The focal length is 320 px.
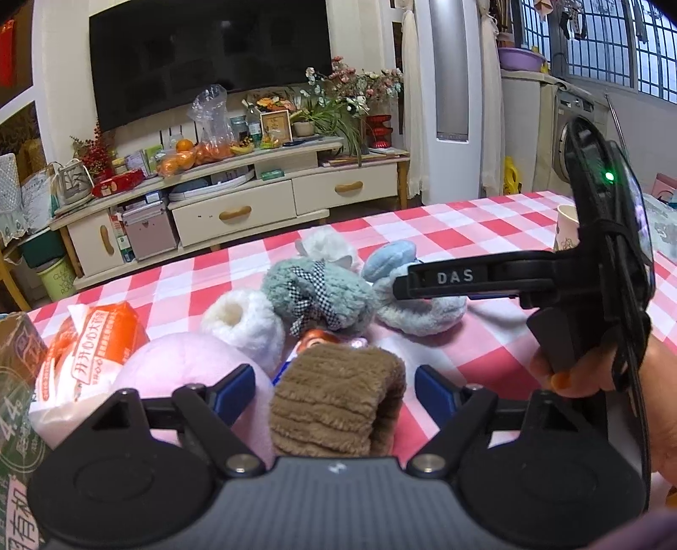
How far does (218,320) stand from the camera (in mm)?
224

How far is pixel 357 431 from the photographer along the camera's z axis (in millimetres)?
109

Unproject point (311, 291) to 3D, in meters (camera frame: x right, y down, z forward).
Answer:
(-0.018, -0.004, 0.217)

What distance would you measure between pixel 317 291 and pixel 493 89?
4.865ft

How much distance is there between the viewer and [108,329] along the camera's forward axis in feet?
0.628

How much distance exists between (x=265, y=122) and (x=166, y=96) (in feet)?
1.596

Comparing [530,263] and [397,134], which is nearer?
[530,263]

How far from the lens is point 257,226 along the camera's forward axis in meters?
1.276

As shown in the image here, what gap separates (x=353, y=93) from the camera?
1.267m

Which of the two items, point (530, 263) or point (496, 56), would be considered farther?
point (496, 56)

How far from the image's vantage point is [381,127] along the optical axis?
141.3cm

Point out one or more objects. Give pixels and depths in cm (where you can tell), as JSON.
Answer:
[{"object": "orange tissue pack", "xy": [93, 347], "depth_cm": 17.0}, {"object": "pink plush", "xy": [182, 364], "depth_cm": 13.6}, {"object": "green carton", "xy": [17, 381]}, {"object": "checked bow", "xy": [317, 296], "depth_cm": 21.2}]

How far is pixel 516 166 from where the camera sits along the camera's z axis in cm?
157.3

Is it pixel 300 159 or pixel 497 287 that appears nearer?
pixel 497 287

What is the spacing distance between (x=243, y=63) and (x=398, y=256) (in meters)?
1.387

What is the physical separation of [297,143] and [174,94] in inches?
24.65

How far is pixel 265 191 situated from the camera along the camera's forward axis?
1.210 meters

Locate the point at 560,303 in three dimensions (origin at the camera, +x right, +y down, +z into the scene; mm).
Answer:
(109, 4, 126)
